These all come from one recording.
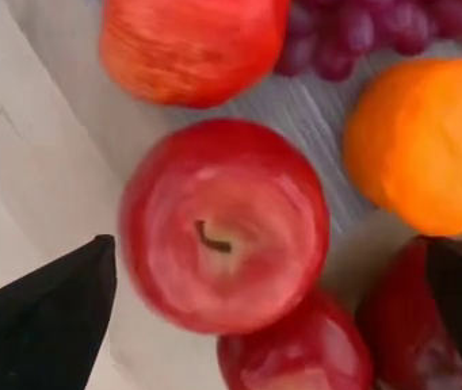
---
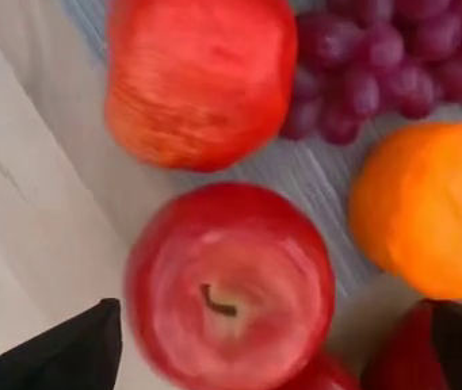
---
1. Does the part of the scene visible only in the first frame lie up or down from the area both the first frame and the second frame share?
down
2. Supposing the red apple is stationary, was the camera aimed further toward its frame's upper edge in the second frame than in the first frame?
yes
